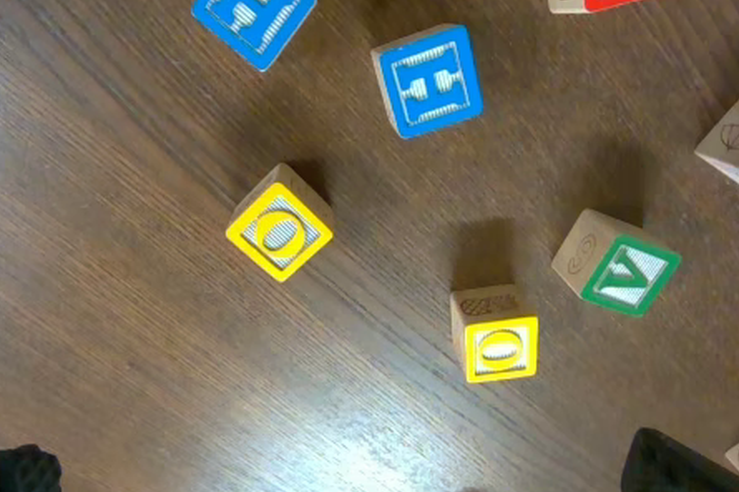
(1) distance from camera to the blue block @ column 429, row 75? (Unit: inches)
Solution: 7.1 inches
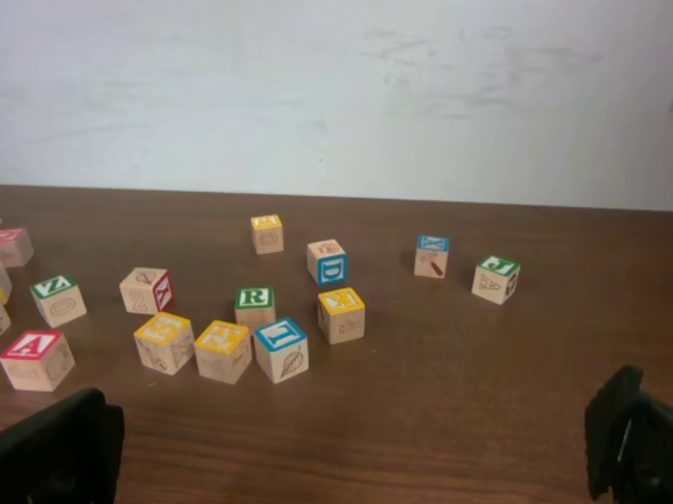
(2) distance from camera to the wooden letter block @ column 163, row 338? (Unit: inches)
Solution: 13.0 inches
